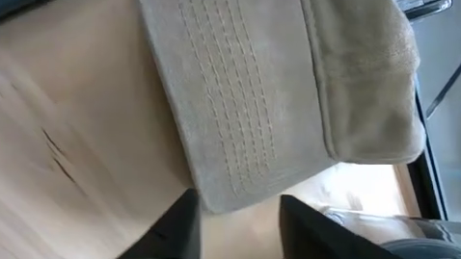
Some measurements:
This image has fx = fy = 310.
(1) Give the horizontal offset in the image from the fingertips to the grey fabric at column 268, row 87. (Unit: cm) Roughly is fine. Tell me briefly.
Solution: Close to 1 cm right.
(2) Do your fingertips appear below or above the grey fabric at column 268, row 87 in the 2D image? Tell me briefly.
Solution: The fingertips appear below the grey fabric at column 268, row 87 in the 2D image.
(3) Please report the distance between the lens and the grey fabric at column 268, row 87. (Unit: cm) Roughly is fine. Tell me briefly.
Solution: Roughly 16 cm from the viewpoint.
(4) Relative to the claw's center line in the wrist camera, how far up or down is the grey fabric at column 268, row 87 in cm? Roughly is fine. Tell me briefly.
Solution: Target offset 3 cm up.
